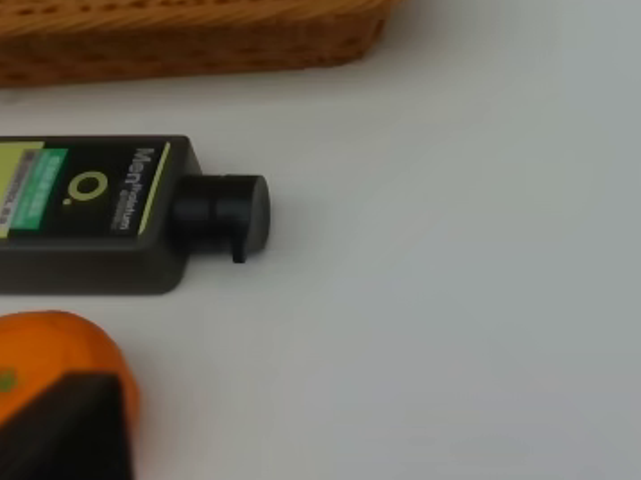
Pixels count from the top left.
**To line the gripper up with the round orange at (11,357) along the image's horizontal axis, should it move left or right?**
left

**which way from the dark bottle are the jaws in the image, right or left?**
right

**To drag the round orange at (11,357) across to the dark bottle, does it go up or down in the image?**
up

